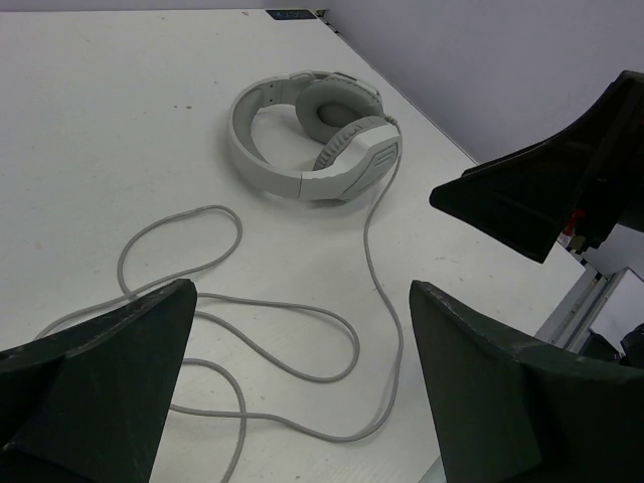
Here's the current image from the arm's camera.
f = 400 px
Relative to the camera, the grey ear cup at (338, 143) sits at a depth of 0.43 metres.
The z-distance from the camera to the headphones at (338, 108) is 0.51 metres.
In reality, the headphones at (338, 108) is 0.20 metres wide.
